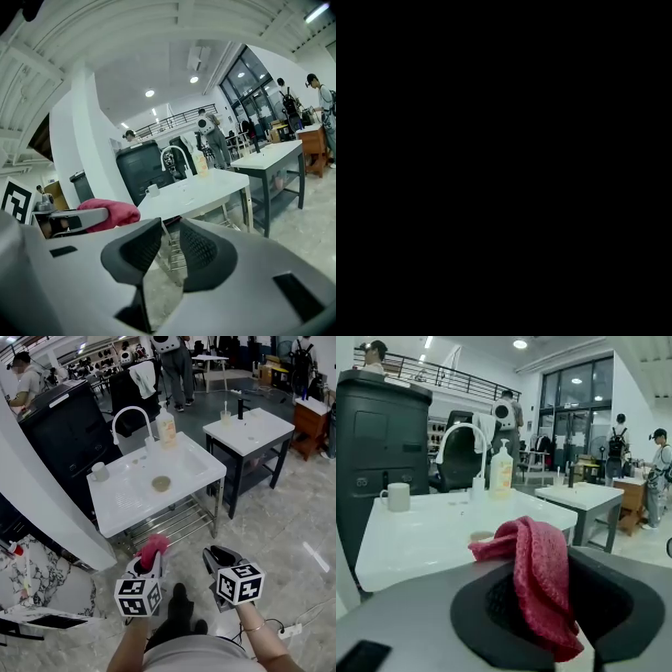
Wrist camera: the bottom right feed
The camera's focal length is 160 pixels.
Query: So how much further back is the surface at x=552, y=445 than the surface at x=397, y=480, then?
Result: It's 511 centimeters deeper.
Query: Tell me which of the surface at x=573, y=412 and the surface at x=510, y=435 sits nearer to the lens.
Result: Looks like the surface at x=510, y=435.
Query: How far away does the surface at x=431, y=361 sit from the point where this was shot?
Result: 445 centimeters, roughly.
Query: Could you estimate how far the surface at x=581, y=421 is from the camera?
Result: It's 491 centimeters away.
